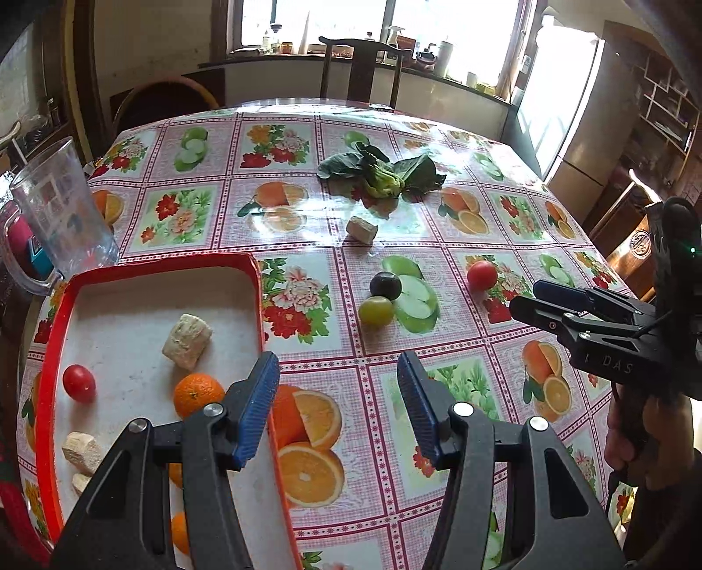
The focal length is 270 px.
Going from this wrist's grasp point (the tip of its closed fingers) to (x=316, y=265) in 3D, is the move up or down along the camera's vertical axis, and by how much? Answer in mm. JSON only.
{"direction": "up", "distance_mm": 55}

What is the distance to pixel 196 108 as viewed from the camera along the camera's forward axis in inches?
44.42

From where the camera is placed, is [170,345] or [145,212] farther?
[145,212]

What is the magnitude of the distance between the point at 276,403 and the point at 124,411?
0.406 ft

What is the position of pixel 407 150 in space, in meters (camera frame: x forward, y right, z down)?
(0.388, 0.114, -0.222)

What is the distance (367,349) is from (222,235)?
18.5 cm

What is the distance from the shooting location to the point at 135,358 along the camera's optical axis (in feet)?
0.551

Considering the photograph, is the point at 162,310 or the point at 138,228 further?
the point at 138,228

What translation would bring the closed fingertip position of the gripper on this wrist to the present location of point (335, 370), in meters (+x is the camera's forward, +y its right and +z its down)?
(0.062, -0.001, 0.026)

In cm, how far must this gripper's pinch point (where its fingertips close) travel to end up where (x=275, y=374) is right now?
3.3

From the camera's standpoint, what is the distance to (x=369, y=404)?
0.179 m

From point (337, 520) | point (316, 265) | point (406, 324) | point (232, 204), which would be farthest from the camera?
point (232, 204)

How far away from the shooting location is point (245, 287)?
0.713ft

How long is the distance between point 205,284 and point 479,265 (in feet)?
0.855

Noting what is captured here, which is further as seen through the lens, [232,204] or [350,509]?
[232,204]

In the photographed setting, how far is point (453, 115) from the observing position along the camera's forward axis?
1293mm

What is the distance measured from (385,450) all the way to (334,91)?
58.90 inches

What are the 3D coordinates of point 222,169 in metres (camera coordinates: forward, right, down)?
(0.308, -0.151, -0.156)

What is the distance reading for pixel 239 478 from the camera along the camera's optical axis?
0.135 metres

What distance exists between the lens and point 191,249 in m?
0.247

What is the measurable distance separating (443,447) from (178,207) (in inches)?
13.37

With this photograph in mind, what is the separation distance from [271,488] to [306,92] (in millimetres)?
1562

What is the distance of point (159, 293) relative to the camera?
202 mm

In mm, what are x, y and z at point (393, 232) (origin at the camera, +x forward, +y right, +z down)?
(292, 62, -61)

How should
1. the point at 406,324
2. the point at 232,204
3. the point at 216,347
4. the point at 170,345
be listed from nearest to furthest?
the point at 170,345 < the point at 216,347 < the point at 406,324 < the point at 232,204

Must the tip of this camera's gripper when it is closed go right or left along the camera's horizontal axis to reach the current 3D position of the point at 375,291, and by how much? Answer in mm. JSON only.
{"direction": "right", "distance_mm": 32}

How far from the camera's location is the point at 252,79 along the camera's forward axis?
3.546 feet
